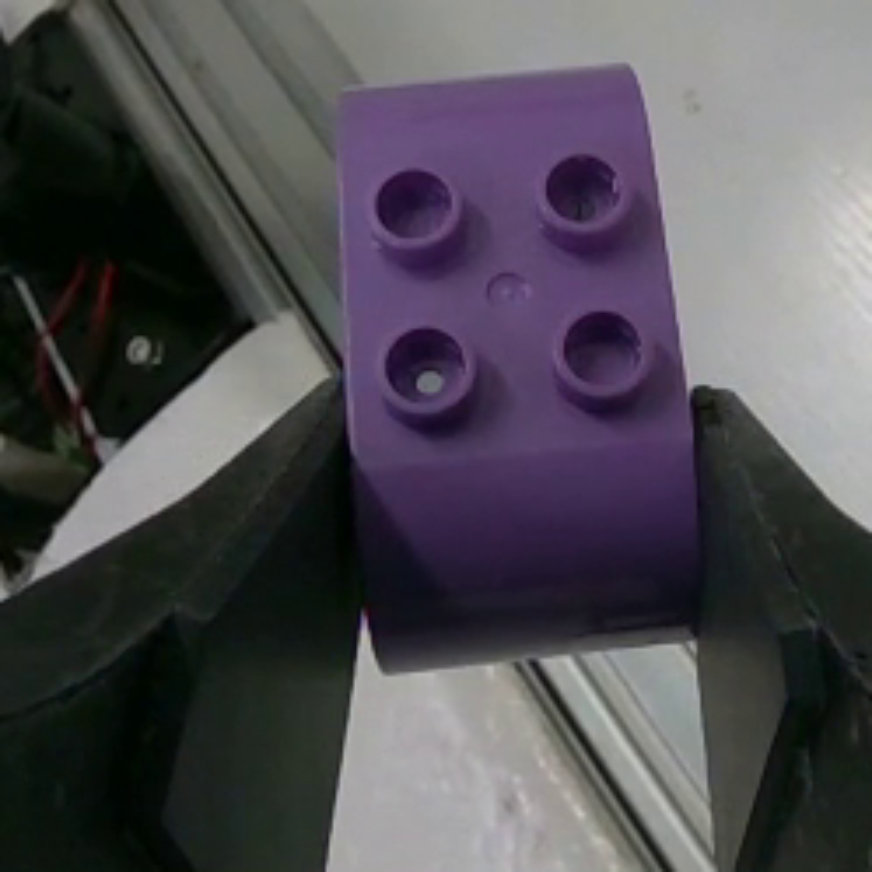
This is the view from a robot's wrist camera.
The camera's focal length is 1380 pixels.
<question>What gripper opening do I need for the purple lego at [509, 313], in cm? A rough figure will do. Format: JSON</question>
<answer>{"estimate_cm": 3}</answer>
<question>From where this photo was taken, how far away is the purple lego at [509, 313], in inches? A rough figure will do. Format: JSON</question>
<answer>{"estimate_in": 5}</answer>
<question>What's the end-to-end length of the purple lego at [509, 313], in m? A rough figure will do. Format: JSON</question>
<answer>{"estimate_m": 0.06}</answer>
